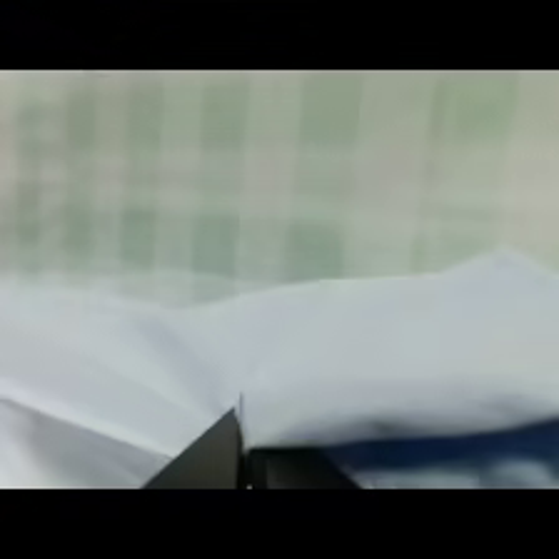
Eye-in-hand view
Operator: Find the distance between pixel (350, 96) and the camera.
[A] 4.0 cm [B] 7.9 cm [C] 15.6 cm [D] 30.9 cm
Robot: [D] 30.9 cm
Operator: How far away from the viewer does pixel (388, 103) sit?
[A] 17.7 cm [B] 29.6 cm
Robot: [B] 29.6 cm
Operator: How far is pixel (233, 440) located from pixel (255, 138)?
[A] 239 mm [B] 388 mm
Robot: [A] 239 mm
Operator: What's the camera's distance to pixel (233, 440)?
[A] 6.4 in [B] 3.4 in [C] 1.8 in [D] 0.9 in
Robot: [A] 6.4 in
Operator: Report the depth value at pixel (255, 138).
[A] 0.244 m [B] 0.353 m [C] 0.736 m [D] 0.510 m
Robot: [B] 0.353 m
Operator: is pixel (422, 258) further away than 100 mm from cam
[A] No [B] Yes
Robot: [B] Yes
